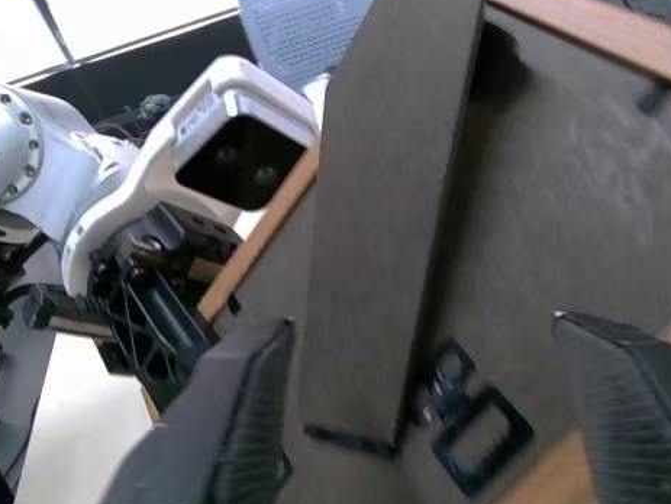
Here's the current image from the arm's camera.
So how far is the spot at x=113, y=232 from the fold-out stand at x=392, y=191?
12.2cm

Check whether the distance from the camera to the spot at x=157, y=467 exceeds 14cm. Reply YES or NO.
NO

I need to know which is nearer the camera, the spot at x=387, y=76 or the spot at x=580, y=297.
the spot at x=580, y=297

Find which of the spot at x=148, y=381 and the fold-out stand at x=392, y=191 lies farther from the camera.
the spot at x=148, y=381

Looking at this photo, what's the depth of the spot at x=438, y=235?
12.6cm

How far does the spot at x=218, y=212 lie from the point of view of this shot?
22.2cm

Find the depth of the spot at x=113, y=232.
21.0cm

